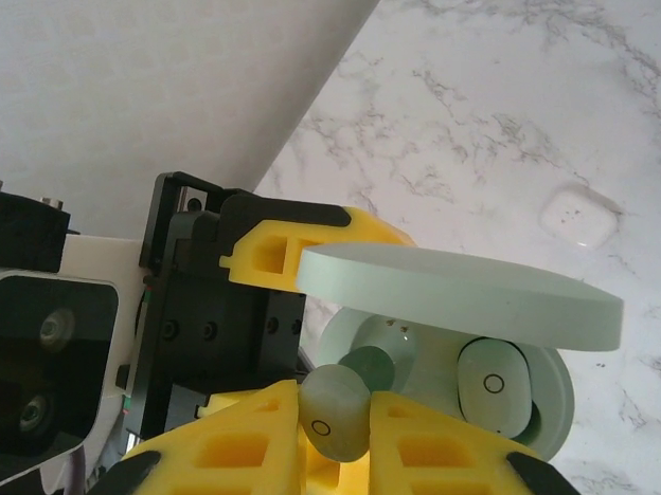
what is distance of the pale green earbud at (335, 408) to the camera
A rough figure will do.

8 centimetres

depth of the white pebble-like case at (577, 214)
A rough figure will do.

36 centimetres

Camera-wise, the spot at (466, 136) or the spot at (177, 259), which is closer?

the spot at (177, 259)

